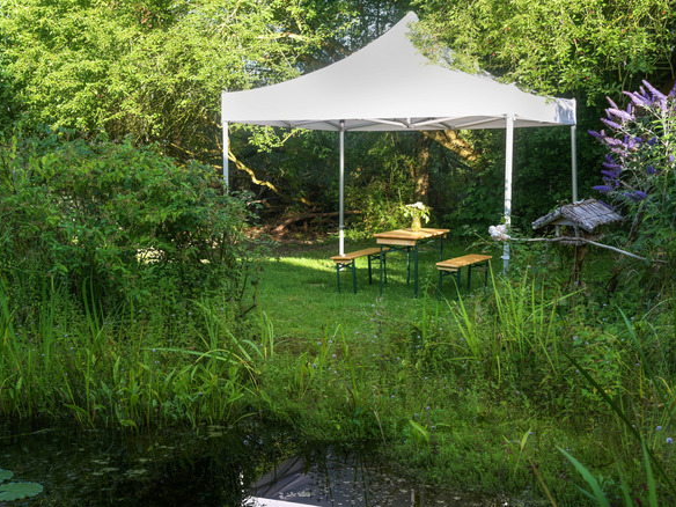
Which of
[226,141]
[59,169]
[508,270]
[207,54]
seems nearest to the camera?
[59,169]

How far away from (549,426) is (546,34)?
5488 millimetres

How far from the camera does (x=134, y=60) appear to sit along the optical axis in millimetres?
10129

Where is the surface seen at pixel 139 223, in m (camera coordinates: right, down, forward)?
(-1.14, -0.17, 4.02)

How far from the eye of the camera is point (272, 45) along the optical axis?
11348 millimetres

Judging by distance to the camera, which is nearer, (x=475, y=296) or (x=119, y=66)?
(x=475, y=296)

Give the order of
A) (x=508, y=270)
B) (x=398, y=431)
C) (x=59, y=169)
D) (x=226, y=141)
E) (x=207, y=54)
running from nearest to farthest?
(x=398, y=431), (x=59, y=169), (x=508, y=270), (x=226, y=141), (x=207, y=54)

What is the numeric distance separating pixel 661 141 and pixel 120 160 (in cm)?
346

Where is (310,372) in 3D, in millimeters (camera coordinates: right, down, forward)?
(-139, 603, 3602)

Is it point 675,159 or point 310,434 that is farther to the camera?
point 675,159

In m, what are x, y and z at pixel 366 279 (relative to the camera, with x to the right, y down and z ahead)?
(0.32, 0.29, 7.99)

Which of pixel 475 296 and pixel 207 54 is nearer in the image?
pixel 475 296

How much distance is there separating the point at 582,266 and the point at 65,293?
349cm

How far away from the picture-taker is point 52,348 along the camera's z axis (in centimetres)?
350

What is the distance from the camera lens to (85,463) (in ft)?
9.65

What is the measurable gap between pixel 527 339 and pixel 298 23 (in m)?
10.0

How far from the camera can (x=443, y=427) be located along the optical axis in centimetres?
321

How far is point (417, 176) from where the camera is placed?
13403 mm

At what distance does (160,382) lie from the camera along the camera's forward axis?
340cm

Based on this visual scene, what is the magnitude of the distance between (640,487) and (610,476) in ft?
0.51

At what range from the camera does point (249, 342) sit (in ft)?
11.8

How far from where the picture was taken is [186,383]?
135 inches

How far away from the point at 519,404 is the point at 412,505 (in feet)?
3.28
